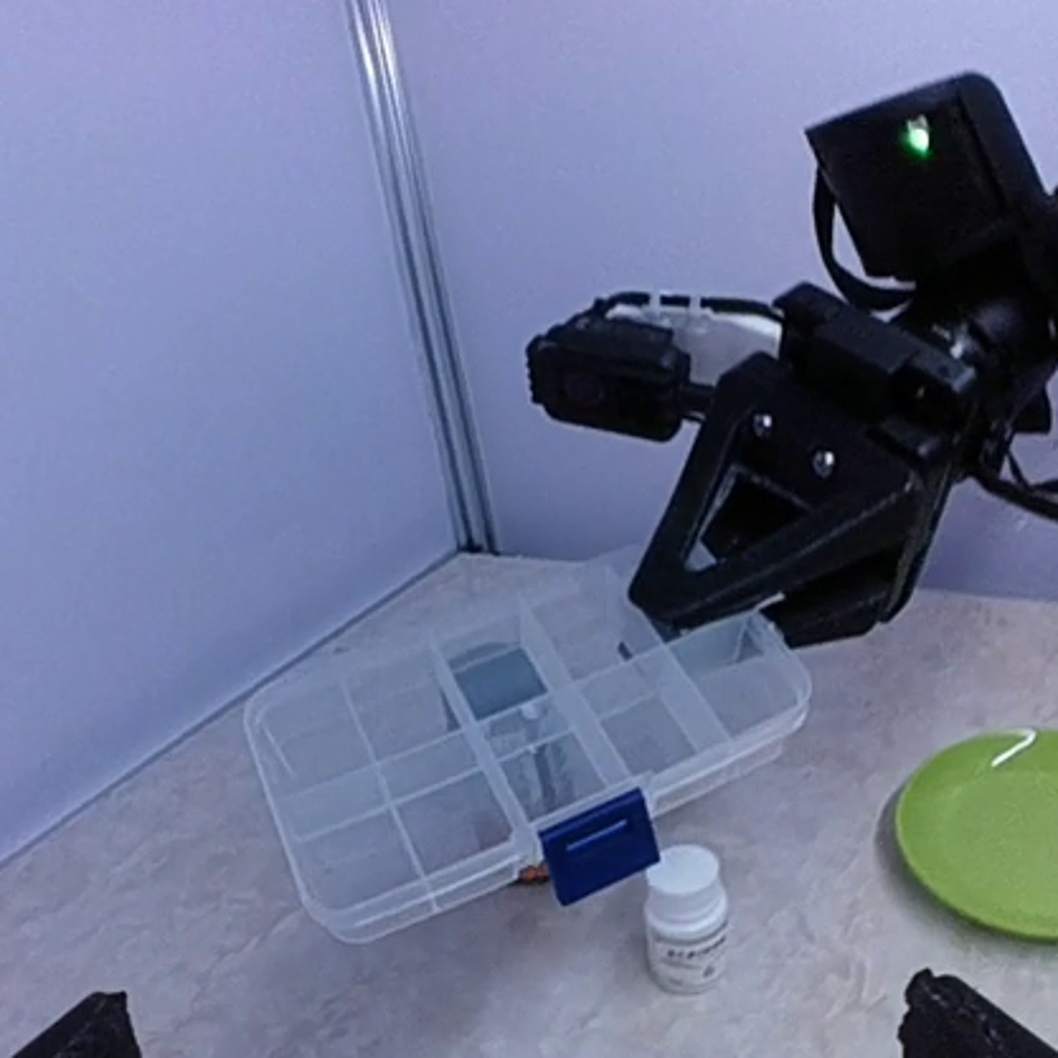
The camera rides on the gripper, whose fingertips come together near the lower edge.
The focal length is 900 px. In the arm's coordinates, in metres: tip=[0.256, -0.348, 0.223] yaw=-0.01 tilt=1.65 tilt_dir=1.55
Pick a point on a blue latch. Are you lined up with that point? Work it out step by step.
Blue latch: at (605, 843)
Spot straight below the gripper: below the image
Error right in the image ≈ 0.013 m
Error up in the image ≈ 0.086 m
Image right, in the arm's axes = (cos(yaw), sin(yaw)) = (cos(-0.01), sin(-0.01)) = (1.000, -0.010)
Image up, in the arm's axes = (-sin(yaw), cos(yaw)) = (0.010, 1.000)
Move = error right × image right + error up × image up = 0.013 × (1.000, -0.010) + 0.086 × (0.010, 1.000) = (0.014, 0.086) m
New position = tip + move = (0.256, -0.348) + (0.014, 0.086) = (0.270, -0.262) m
Distance to move = √(0.014² + 0.086²) = 0.087 m
Lined up (within 0.02 m)? 0.087 ≥ 0.02, so no
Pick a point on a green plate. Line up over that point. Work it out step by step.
Green plate: at (1051, 835)
Spot straight below the gripper: below the image
Error right in the image ≈ 0.226 m
Error up in the image ≈ 0.228 m
Image right, in the arm's axes = (cos(yaw), sin(yaw)) = (cos(-0.01), sin(-0.01)) = (1.000, -0.010)
Image up, in the arm's axes = (-sin(yaw), cos(yaw)) = (0.010, 1.000)
Move = error right × image right + error up × image up = 0.226 × (1.000, -0.010) + 0.228 × (0.010, 1.000) = (0.228, 0.226) m
New position = tip + move = (0.256, -0.348) + (0.228, 0.226) = (0.484, -0.122) m
Distance to move = √(0.228² + 0.226²) = 0.321 m
Lined up before moving (within 0.02 m)? 0.321 ≥ 0.02, so no
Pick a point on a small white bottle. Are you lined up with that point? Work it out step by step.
Small white bottle: at (686, 912)
Spot straight below the gripper: below the image
Error right in the image ≈ 0.040 m
Error up in the image ≈ 0.190 m
Image right, in the arm's axes = (cos(yaw), sin(yaw)) = (cos(-0.01), sin(-0.01)) = (1.000, -0.010)
Image up, in the arm's axes = (-sin(yaw), cos(yaw)) = (0.010, 1.000)
Move = error right × image right + error up × image up = 0.040 × (1.000, -0.010) + 0.190 × (0.010, 1.000) = (0.042, 0.190) m
New position = tip + move = (0.256, -0.348) + (0.042, 0.190) = (0.298, -0.158) m
Distance to move = √(0.042² + 0.190²) = 0.195 m
Lined up (within 0.02 m)? 0.195 ≥ 0.02, so no
